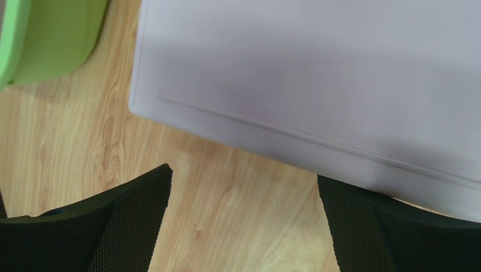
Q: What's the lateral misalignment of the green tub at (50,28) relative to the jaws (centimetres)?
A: 12.7 left
